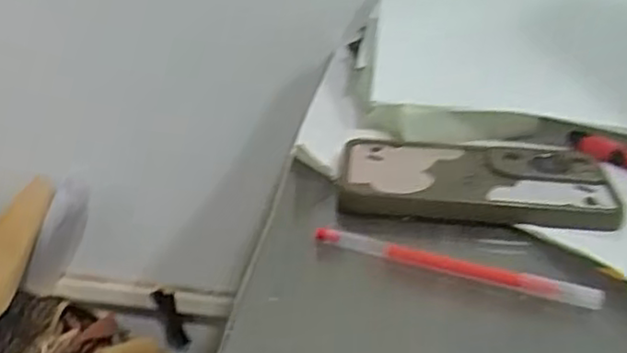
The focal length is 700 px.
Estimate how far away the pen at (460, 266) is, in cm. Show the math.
Edges: (315, 232), (603, 300)
Physical span across the view ≈ 15.2 cm
Span in the image = √((603 − 315)² + (300 − 232)²) = 296 px
Distance from the camera = focal length × physical span / span in the image = 700 × 15.2 / 296 = 35.9 cm
